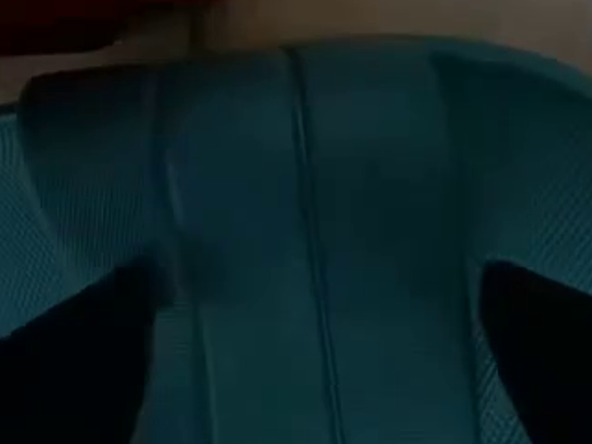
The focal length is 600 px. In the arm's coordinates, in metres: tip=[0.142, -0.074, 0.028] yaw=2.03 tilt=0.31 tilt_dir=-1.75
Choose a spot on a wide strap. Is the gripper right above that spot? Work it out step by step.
Wide strap: at (299, 168)
Spot straight below the gripper: (326, 285)
Error right in the picture: about -0.005 m
Error up in the picture: about 0.023 m
Picture right, in the arm's axes = (cos(yaw), sin(yaw)) = (cos(2.03), sin(2.03)) = (-0.443, 0.896)
Picture up, in the arm's axes = (-sin(yaw), cos(yaw)) = (-0.896, -0.443)
Move = error right * picture right + error up * picture up = -0.005 * (-0.443, 0.896) + 0.023 * (-0.896, -0.443) = (-0.018, -0.015) m
Goal = tip + move = (0.142, -0.074) + (-0.018, -0.015) = (0.124, -0.089) m
Length of the move = sqrt((-0.018)^2 + (-0.015)^2) = 0.023 m
Lined up (within 0.02 m)? 0.023 >= 0.02, so no
